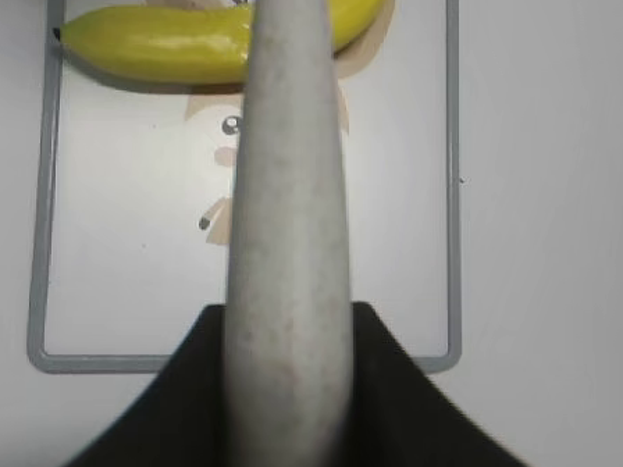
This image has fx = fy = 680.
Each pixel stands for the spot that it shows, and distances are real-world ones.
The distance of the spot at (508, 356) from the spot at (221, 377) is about 12.7 inches.
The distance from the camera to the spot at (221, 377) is 3.6 inches.
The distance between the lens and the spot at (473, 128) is 15.4 inches.
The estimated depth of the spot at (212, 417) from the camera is 3.4 inches.
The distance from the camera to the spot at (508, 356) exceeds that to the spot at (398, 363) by 11.5 inches.
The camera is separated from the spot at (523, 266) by 15.5 inches.
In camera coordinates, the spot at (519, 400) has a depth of 15.2 inches.
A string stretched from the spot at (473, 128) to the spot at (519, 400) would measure 6.1 inches.
